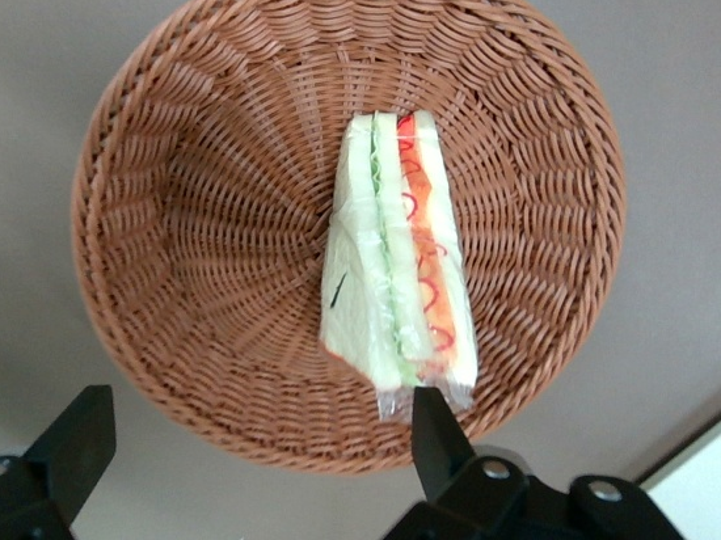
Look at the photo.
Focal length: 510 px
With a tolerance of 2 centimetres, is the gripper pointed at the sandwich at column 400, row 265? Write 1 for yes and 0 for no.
0
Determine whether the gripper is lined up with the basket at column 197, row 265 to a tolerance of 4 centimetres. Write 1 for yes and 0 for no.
0
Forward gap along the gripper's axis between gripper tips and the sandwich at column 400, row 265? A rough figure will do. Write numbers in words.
Seven centimetres
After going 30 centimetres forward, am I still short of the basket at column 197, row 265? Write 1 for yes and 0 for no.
0
